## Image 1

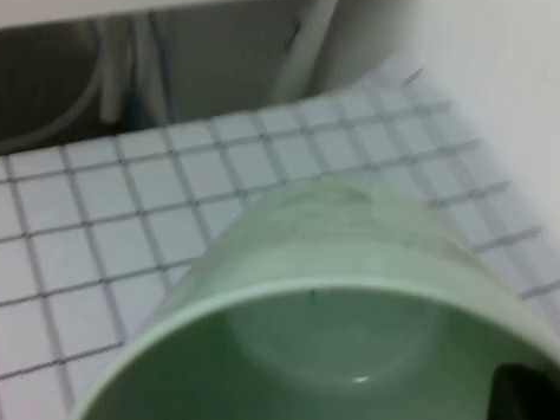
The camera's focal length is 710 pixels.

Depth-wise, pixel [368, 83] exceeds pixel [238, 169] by 3.9 inches.
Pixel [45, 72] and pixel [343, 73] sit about 30.8 inches from each other.
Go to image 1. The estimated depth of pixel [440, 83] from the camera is 25.9 inches.
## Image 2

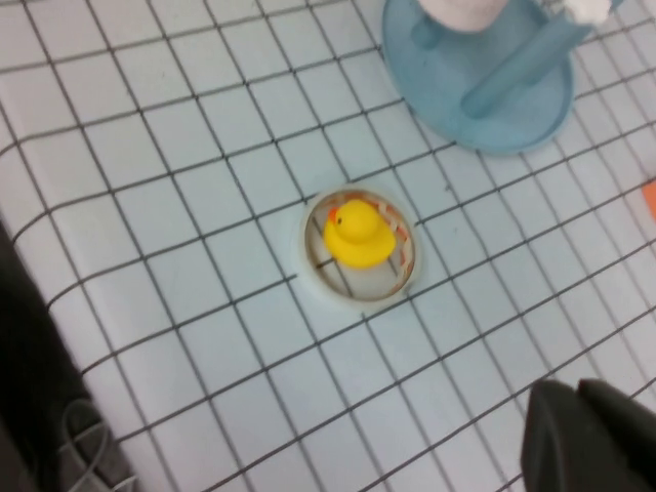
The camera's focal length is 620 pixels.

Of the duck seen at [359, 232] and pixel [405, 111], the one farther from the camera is pixel [405, 111].
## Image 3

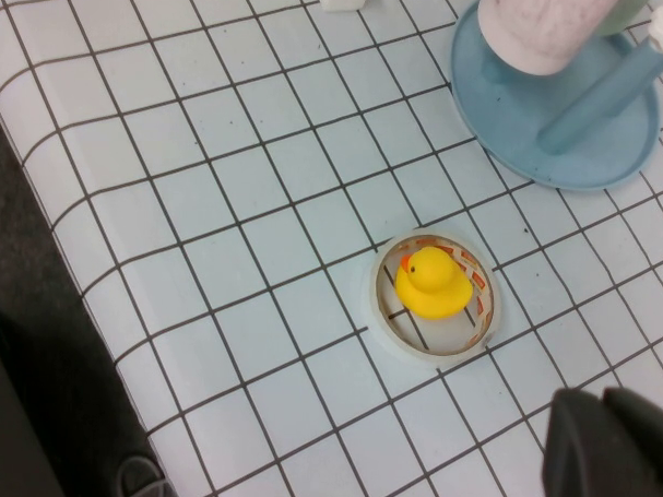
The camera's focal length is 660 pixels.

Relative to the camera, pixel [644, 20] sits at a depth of 23.2 inches.
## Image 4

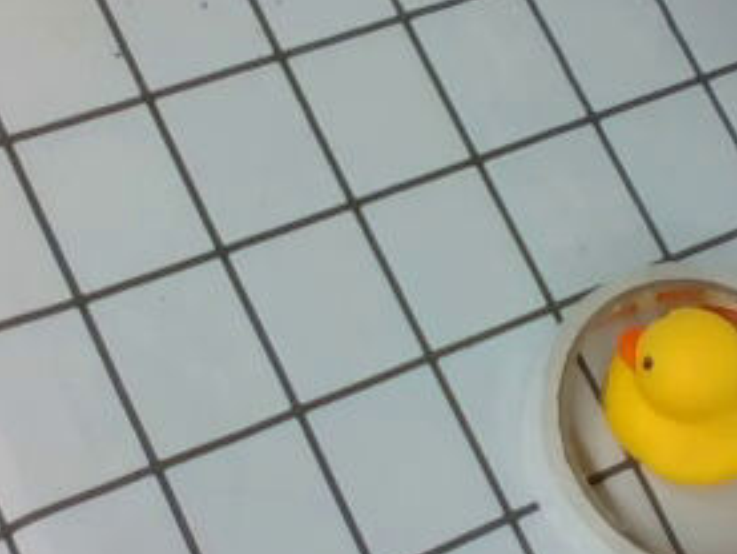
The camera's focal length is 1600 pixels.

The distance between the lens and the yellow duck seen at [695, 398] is 15.9 inches.
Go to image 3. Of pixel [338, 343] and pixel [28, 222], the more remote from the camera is pixel [28, 222].
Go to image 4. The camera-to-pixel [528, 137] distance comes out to 18.3 inches.
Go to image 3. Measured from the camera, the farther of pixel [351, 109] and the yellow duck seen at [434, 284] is pixel [351, 109].
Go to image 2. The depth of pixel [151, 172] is 16.1 inches.
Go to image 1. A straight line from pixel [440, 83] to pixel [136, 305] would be 13.9 inches long.
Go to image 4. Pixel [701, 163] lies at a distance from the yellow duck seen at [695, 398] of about 3.7 inches.
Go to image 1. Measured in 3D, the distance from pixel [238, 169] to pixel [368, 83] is 6.9 inches.
